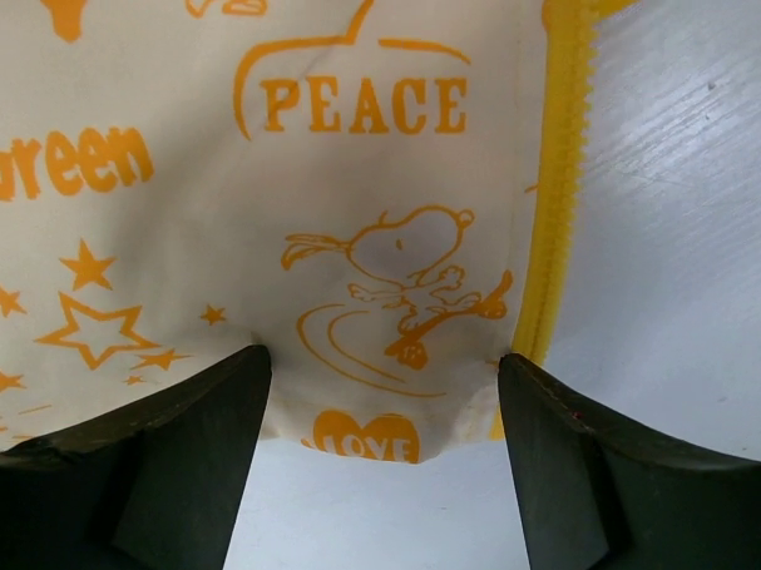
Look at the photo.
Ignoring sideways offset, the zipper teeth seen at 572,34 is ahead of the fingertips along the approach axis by 34 millimeters.
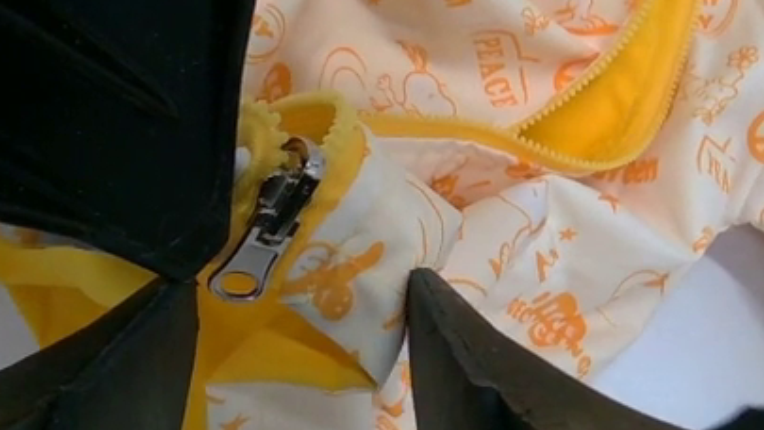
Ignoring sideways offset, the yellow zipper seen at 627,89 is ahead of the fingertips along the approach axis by 176 millimeters.
